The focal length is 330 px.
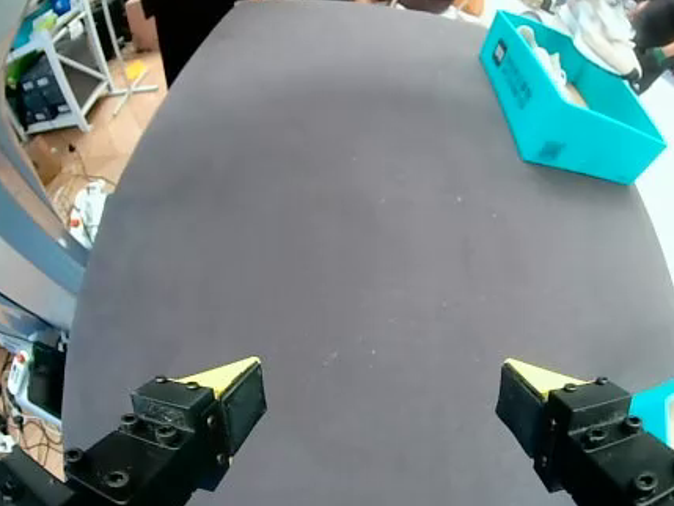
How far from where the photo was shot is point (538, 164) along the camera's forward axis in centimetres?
47.8

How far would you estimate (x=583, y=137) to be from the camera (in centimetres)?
40.1

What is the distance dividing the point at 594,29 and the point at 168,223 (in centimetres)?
76.7

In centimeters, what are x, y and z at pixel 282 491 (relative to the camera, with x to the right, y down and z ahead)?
(-6.4, 23.5, 26.5)

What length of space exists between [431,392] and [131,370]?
334 mm

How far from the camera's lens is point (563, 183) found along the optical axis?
463 millimetres

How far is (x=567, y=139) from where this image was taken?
1.351ft

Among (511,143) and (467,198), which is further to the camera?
(511,143)

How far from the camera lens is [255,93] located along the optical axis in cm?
51.5

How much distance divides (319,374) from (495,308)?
0.219m

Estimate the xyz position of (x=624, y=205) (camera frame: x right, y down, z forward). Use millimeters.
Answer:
(553, -92, 458)

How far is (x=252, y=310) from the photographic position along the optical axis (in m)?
0.349

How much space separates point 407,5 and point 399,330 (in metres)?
1.880

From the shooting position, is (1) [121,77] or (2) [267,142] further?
(1) [121,77]

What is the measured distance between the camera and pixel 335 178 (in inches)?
17.14

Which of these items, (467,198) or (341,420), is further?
(467,198)

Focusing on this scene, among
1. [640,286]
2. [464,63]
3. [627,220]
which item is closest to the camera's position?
[640,286]

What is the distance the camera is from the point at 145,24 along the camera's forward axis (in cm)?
173.2

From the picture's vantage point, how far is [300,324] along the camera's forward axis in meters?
0.345

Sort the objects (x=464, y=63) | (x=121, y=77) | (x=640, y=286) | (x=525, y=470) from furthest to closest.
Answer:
(x=121, y=77)
(x=464, y=63)
(x=640, y=286)
(x=525, y=470)

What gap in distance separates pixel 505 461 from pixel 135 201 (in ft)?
1.868

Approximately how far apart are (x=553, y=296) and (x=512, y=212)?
0.135 metres

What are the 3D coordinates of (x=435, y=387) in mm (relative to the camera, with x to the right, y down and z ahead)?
(101, 144, 318)
